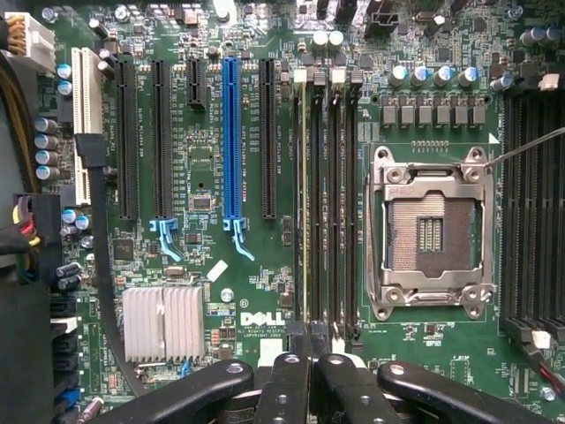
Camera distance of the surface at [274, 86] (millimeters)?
Approximately 198 mm.
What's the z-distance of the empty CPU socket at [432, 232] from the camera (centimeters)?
Around 20.7 cm.
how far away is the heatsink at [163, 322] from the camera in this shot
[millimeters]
Close to 203 mm.
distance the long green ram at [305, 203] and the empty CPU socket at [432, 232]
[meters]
Around 0.081 m, point to point.
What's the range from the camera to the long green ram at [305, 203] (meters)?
Its depth is about 0.190 m.
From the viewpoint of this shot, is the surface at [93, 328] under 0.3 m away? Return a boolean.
true
